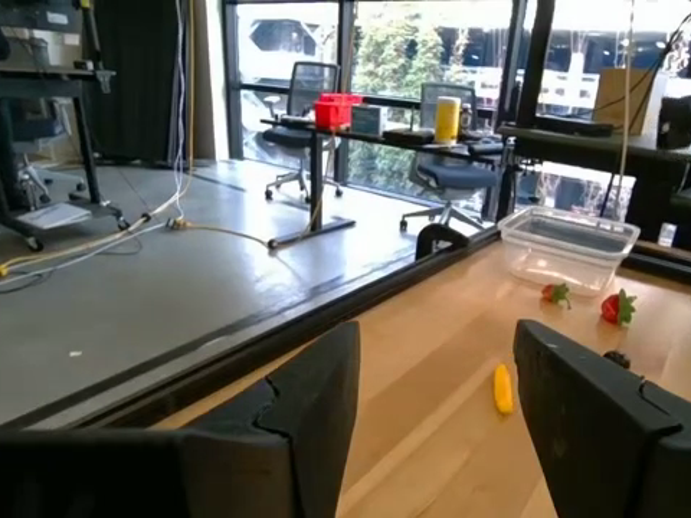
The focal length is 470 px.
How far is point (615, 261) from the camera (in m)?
0.573
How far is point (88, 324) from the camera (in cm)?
197.5
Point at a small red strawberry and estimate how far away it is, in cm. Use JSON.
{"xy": [618, 308], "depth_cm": 54.4}
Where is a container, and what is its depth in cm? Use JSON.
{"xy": [567, 246], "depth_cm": 58.9}
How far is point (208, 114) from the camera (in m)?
4.602
